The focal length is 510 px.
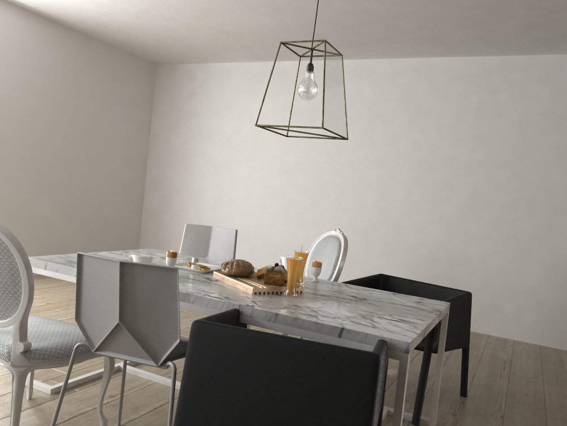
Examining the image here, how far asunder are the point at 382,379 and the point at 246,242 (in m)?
3.93

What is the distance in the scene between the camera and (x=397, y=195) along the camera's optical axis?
469 cm

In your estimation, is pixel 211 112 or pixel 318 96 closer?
pixel 318 96

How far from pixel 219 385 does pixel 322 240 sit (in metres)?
1.72

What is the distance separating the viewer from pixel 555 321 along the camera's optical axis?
4110 mm

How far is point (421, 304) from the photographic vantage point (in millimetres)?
2216

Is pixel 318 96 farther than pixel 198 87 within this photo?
No

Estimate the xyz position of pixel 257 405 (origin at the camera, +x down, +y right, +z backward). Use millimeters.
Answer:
(542, -73, -1423)

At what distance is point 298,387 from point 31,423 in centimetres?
122

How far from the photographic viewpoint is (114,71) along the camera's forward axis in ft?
17.7

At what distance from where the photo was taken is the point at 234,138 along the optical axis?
547cm

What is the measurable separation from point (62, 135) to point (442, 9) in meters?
3.59

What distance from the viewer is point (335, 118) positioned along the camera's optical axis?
6.89 ft

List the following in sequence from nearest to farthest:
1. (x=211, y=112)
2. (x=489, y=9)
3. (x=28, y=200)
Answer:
(x=489, y=9) → (x=28, y=200) → (x=211, y=112)

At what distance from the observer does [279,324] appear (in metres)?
1.76

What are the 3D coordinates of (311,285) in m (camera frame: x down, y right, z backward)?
(0.34, 0.13, -2.41)

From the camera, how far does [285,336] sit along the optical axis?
4.74 ft

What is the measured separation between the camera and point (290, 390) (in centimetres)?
141

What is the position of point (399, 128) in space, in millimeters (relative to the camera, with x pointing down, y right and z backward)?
(-779, 1075, -4691)

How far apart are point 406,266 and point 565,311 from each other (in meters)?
1.30

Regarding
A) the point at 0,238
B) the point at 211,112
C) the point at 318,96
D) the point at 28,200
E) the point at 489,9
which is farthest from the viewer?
the point at 211,112

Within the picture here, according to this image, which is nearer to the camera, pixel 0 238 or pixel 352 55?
pixel 0 238

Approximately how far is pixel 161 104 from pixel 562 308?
4.58 m
